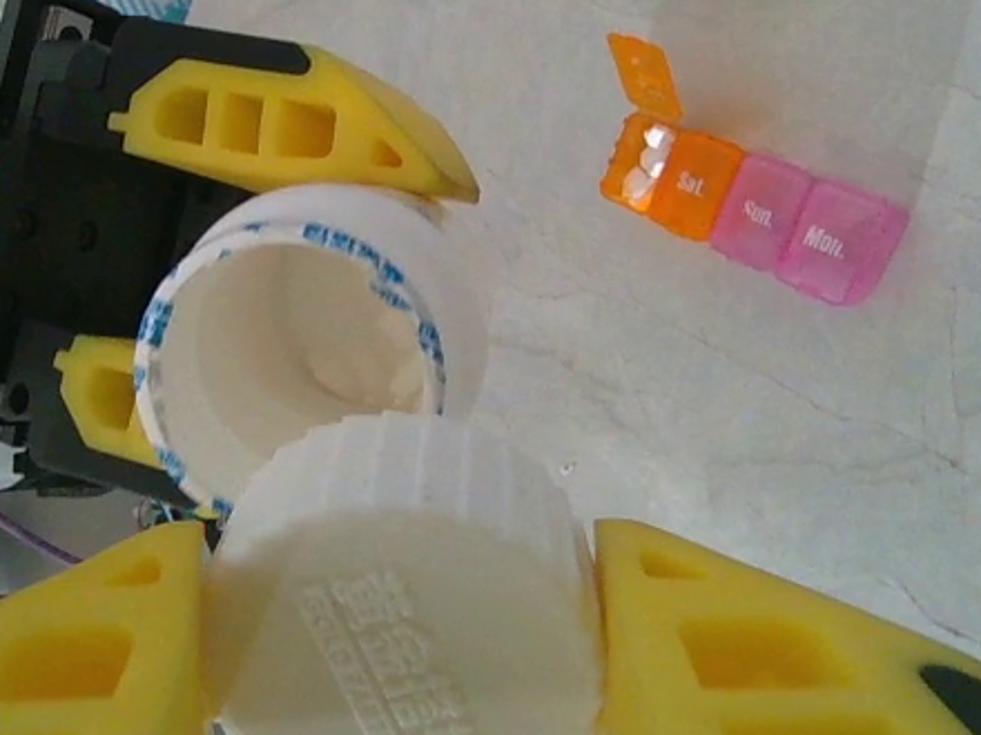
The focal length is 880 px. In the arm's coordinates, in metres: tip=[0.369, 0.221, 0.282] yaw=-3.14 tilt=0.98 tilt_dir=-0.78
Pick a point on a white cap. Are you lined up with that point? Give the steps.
White cap: at (409, 604)
Going straight down, the gripper lands at: (389, 580)
Offset right in the image ≈ 0.011 m
Offset up in the image ≈ 0.000 m
Image right, in the arm's axes = (cos(yaw), sin(yaw)) = (cos(-3.14), sin(-3.14)) = (-1.000, -0.002)
Image up, in the arm's axes = (-sin(yaw), cos(yaw)) = (0.002, -1.000)
Move = offset right · image right + offset up · image up = 0.011 · (-1.000, -0.002) + 0.000 · (0.002, -1.000) = (-0.011, 0.000) m
Goal = tip + move = (0.369, 0.221) + (-0.011, 0.000) = (0.358, 0.221) m
Distance to move = √((-0.011)² + 0.000²) = 0.011 m
Lined up (within 0.02 m)? 0.011 < 0.02, so yes
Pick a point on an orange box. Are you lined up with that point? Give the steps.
Orange box: at (669, 177)
Going straight down, the gripper lands at: (389, 580)
Offset right in the image ≈ -0.099 m (measured in the arm's xy plane; from this camera angle, the point appears right of the landing spot)
Offset up in the image ≈ 0.105 m
Image right, in the arm's axes = (cos(yaw), sin(yaw)) = (cos(-3.14), sin(-3.14)) = (-1.000, -0.002)
Image up, in the arm's axes = (-sin(yaw), cos(yaw)) = (0.002, -1.000)
Move = offset right · image right + offset up · image up = -0.099 · (-1.000, -0.002) + 0.105 · (0.002, -1.000) = (0.099, -0.105) m
Goal = tip + move = (0.369, 0.221) + (0.099, -0.105) = (0.468, 0.116) m
Distance to move = √(0.099² + (-0.105)²) = 0.144 m
Lined up (within 0.02 m)? 0.144 ≥ 0.02, so no
